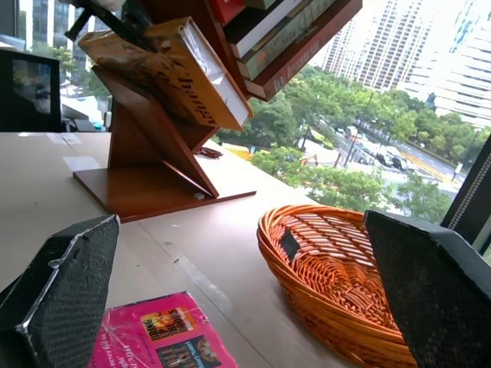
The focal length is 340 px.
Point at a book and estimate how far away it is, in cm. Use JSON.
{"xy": [311, 41], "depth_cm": 42.4}
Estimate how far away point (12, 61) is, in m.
0.861
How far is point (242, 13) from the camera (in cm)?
40.9
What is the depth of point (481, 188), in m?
0.553
